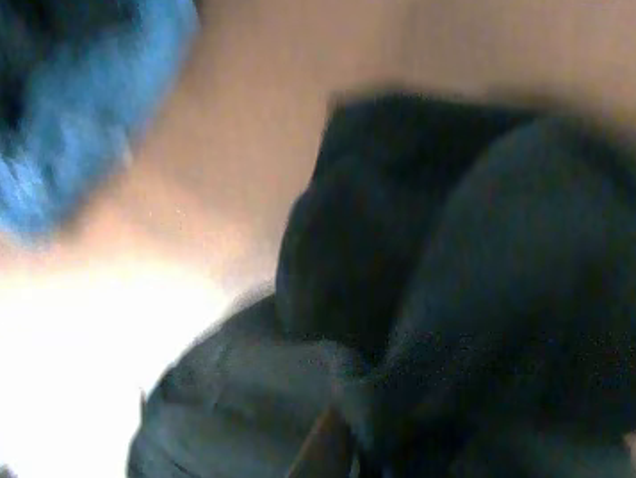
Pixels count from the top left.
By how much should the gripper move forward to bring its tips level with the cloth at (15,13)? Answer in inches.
14.3 in
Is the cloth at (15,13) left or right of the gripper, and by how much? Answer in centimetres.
left: 25.9 cm
